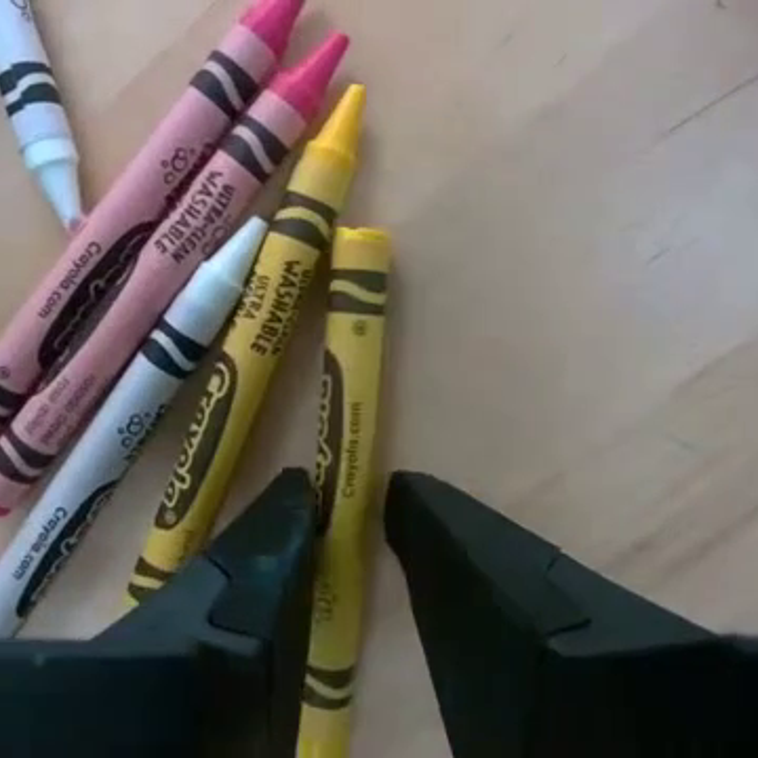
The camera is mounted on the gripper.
A person facing the same way as the camera: which side of the crayons is the yellow crayon on for them, left or right?
right
If you numbered the yellow crayon and the crayons from right to left, which would get number 1: the crayons or the yellow crayon?
the yellow crayon
If the screen darkens row by row starting at the bottom, which of the crayons or the yellow crayon goes dark first?
the yellow crayon
